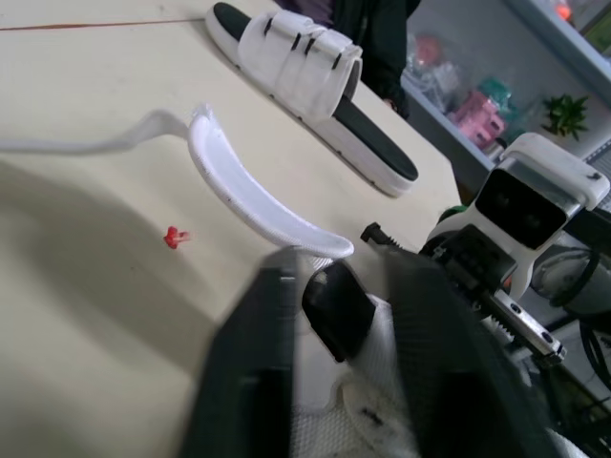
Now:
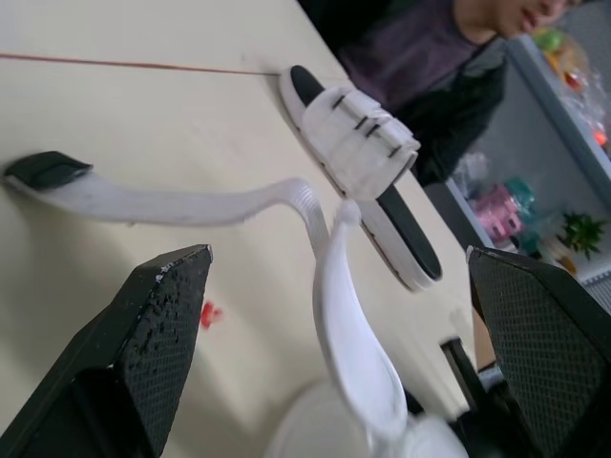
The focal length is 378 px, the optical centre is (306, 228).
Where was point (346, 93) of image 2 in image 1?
[273, 15]
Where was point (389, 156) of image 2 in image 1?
[332, 68]
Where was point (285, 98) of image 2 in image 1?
[217, 39]
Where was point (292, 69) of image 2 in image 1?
[214, 7]
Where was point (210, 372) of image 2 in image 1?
[186, 286]
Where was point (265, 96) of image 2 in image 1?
[196, 42]
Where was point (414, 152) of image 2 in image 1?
[358, 58]
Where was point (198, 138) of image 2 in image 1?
[128, 89]
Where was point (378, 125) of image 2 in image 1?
[313, 39]
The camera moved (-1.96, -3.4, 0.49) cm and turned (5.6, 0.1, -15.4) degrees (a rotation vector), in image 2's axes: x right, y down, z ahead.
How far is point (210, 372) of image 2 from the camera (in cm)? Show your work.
Same point in image 1: (186, 286)
Lens distortion: small
Without the rotation = (186, 286) rotated by (-5.6, -0.1, 15.4) degrees = (167, 289)
Disparity in y = 289 − 372 = -83 px
Pixels from centre = 289 − 228 = 61 px
Depth = (focal length × move down − pixels from centre × move ahead) / disparity = (378 × (-3.4) − 61 × 0.49) / (-83) = (-1285.2 − 29.89) / (-83) = -1315.09 / (-83) = 15.8 cm
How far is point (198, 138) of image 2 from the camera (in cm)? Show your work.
Same point in image 1: (128, 89)
Lens distortion: small
Without the rotation = (128, 89) rotated by (-5.6, -0.1, 15.4) degrees = (171, 89)
Disparity in y = 89 − 138 = -49 px
Pixels from centre = 89 − 228 = -139 px
Depth = (focal length × move down − pixels from centre × move ahead) / disparity = (378 × (-3.4) − (-139) × 0.49) / (-49) = (-1285.2 − (-68.11)) / (-49) = -1217.09 / (-49) = 24.8 cm
